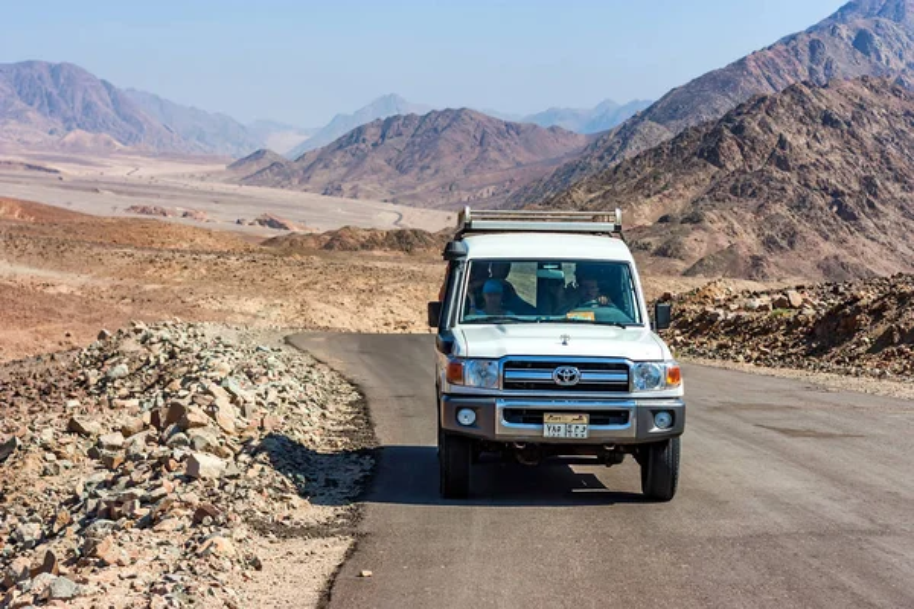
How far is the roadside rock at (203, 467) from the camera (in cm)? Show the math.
Edge pixels: (185, 466), (225, 466)
Real size ≈ 38.3 cm
Apparent size = 225 - 185 = 40 px
Focal length ≈ 1130 px
Distance from the camera = focal length * real size / apparent size = 1130 * 38.3 / 40 = 1082.0 cm
